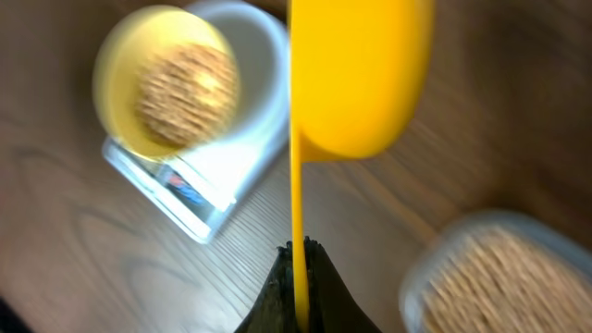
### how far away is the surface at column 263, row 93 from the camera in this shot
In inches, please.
10 inches.

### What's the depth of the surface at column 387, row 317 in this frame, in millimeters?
Close to 278 millimeters.

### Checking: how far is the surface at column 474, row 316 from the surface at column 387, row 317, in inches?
It's about 3 inches.

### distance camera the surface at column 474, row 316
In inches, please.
The depth is 8 inches.

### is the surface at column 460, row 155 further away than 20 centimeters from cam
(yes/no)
yes

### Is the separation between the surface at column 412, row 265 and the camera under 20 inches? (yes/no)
yes

